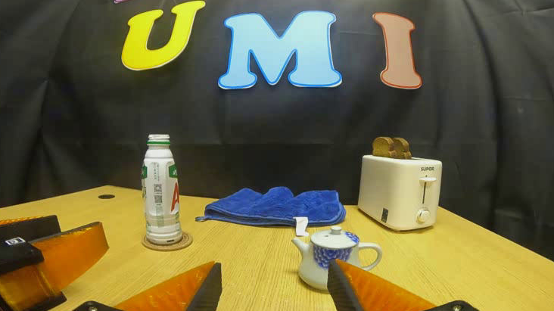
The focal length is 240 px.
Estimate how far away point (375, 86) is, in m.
0.645
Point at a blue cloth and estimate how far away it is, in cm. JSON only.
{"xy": [248, 207], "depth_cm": 54.7}
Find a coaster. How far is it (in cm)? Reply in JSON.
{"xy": [185, 241], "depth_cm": 39.2}
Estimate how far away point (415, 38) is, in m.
0.611
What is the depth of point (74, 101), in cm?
71.2
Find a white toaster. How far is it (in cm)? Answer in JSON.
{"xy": [399, 187], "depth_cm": 43.3}
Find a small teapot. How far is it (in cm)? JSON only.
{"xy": [336, 245], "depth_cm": 24.6}
